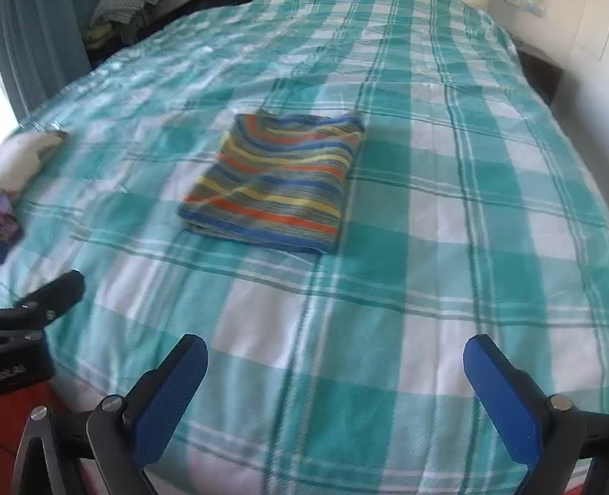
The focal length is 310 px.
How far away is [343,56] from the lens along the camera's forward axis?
71.5cm

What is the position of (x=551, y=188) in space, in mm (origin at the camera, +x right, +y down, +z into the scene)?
(385, -95, 355)

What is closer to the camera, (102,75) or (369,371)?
(369,371)

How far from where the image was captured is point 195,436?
0.229 meters

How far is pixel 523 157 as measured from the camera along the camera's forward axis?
1.317ft

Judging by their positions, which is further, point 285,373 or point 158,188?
point 158,188

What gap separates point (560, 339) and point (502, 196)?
0.216m

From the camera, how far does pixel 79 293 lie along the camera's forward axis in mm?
139

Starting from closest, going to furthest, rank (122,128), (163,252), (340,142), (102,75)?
(163,252) < (340,142) < (122,128) < (102,75)

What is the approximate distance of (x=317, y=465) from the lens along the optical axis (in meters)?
0.210

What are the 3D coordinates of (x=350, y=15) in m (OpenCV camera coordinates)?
(0.166, -0.982, 1.002)

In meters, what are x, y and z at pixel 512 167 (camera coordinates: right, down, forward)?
(0.327, -0.130, 0.390)

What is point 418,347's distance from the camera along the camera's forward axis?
10.23 inches

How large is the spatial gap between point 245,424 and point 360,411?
10.2 cm

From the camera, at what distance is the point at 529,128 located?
0.452 meters

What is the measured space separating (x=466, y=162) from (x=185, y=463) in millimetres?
531

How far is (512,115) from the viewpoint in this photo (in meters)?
0.482

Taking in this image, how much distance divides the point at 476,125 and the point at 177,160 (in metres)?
0.524

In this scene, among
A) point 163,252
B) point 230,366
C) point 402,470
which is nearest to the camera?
point 402,470

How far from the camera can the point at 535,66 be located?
1.009 metres

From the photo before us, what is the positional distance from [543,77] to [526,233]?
147.2 centimetres

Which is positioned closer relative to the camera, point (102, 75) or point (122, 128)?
point (122, 128)

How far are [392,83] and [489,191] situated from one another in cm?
33.5
